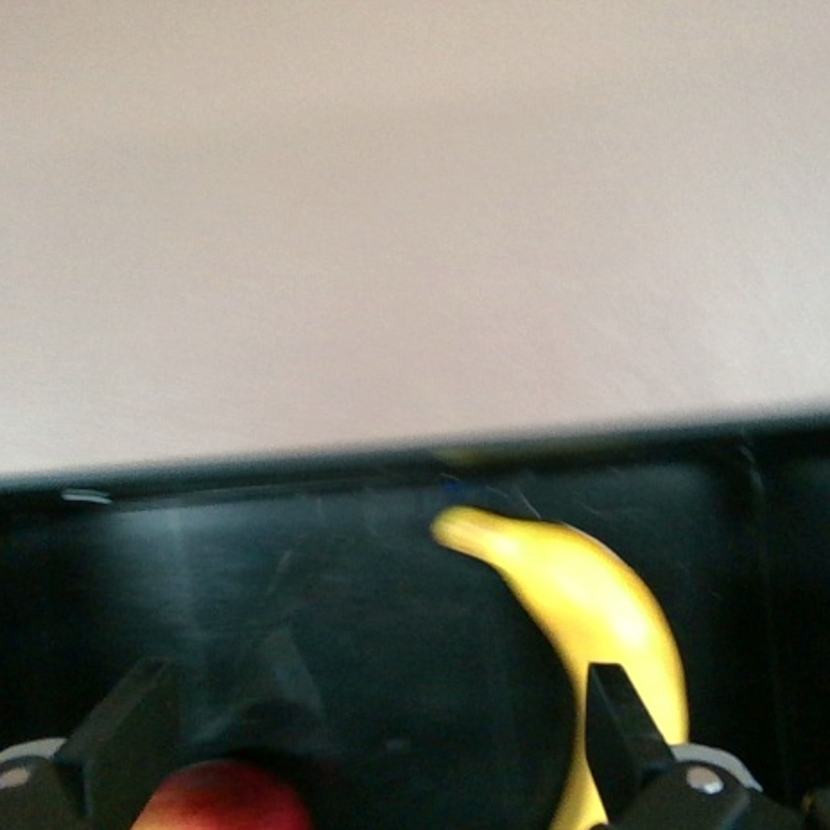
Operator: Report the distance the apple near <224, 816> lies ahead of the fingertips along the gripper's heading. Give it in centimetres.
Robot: Approximately 6.1 centimetres.
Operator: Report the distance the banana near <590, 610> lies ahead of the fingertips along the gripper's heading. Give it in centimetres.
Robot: Approximately 8.2 centimetres.
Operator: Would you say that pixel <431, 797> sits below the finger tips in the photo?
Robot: Yes.
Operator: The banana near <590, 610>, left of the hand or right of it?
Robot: Right, that's it.
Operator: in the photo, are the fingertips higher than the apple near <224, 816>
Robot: Yes.
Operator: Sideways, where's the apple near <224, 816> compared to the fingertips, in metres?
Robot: It comes to 0.057 metres left.
